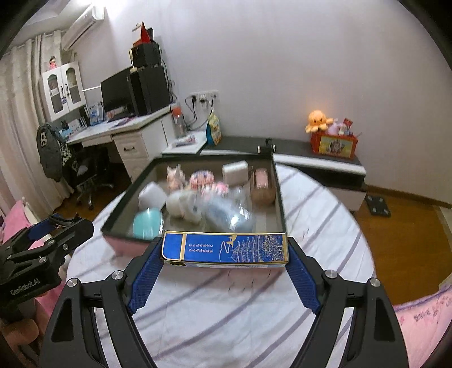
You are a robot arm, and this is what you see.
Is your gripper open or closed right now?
It looks open.
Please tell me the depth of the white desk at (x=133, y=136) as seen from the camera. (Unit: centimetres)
101.6 cm
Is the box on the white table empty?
No, there are several items inside it.
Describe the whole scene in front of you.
A dark-rimmed open box holding several pale, rounded items sits on a white table, with a clear cylindrical object with a yellow rim in front of it. Black gripper parts show at the lower left and right. Behind the table are a window with curtains, white walls, a dark office chair and more furniture, including a dark stand with an orange toy-like object on it.
